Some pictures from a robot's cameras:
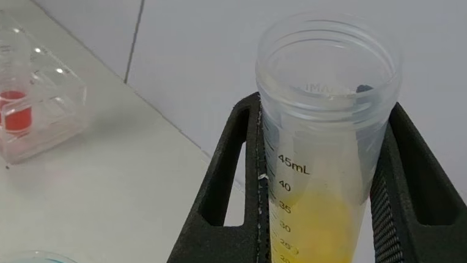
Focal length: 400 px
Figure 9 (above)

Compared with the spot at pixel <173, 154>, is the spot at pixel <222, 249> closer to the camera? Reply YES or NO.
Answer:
YES
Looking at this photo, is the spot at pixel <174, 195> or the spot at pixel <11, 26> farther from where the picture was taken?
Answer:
The spot at pixel <11, 26>
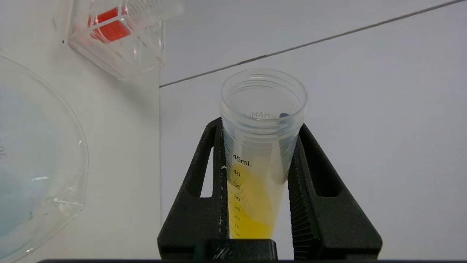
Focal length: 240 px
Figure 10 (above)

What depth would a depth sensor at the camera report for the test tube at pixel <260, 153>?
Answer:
100 millimetres
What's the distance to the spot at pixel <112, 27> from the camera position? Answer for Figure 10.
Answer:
252 millimetres
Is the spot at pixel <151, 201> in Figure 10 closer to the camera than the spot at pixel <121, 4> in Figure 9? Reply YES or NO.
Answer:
YES
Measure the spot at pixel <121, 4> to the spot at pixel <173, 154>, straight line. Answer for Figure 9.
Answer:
187 millimetres
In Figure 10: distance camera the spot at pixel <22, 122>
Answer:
195 millimetres
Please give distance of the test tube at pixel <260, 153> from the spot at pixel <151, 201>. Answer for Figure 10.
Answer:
282 millimetres
